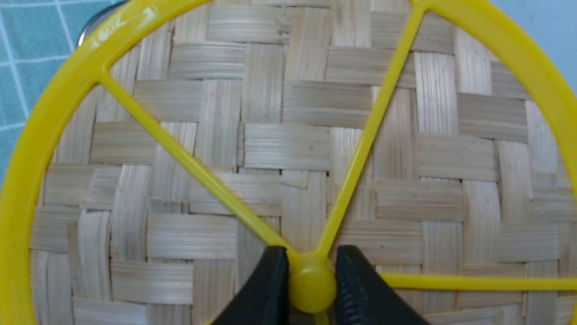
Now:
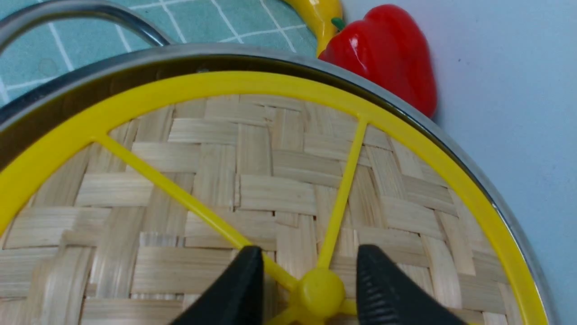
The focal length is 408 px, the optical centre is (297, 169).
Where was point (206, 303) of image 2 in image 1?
on the gripper
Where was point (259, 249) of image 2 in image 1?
on the gripper
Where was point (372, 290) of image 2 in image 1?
on the gripper
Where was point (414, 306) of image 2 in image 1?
on the gripper
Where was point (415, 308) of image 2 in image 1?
on the gripper
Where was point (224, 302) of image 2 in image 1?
on the gripper
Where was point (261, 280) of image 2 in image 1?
on the gripper
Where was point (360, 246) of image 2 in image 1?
on the gripper
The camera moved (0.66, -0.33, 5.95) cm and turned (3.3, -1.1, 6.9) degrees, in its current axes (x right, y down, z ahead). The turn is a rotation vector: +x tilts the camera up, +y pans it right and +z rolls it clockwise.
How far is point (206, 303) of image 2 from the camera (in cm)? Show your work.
In image 1: it moves with the camera, so can't triangulate
Estimated depth ≈ 8.3 cm
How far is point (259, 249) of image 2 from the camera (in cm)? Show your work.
In image 1: it moves with the camera, so can't triangulate
Estimated depth ≈ 11.0 cm
